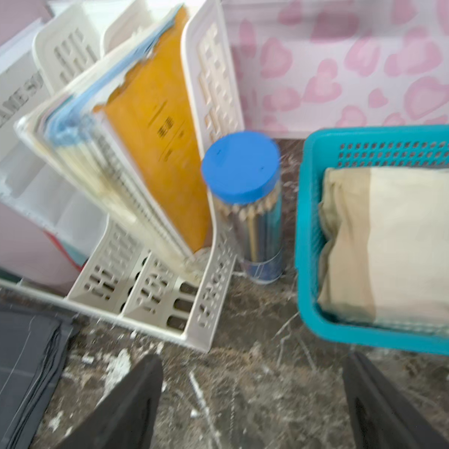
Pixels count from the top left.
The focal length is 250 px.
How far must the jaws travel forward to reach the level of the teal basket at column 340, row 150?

12 in

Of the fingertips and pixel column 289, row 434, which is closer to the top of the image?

the fingertips

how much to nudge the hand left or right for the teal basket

5 in right

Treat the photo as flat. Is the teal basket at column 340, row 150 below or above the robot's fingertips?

above

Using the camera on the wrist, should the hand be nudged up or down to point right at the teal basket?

up

